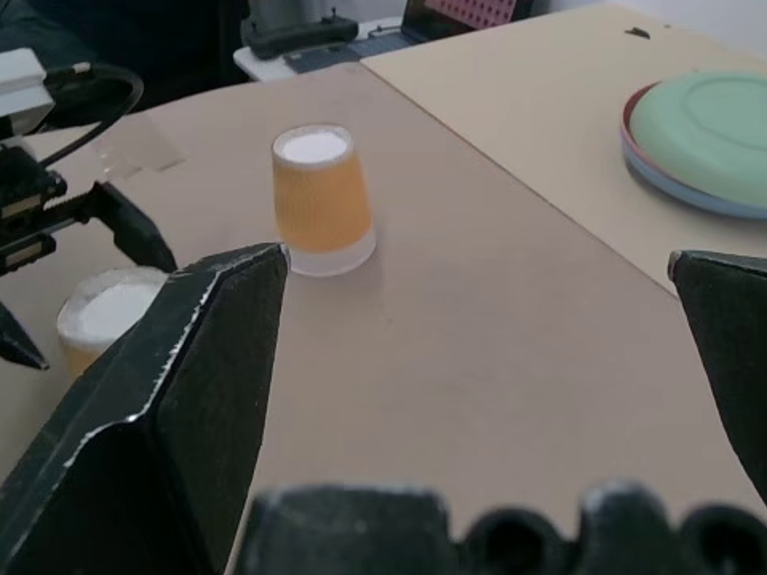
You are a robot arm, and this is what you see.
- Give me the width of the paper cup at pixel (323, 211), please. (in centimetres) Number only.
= 6.2
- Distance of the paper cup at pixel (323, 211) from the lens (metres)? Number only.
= 0.413
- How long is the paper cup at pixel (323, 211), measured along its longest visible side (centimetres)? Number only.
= 10.1
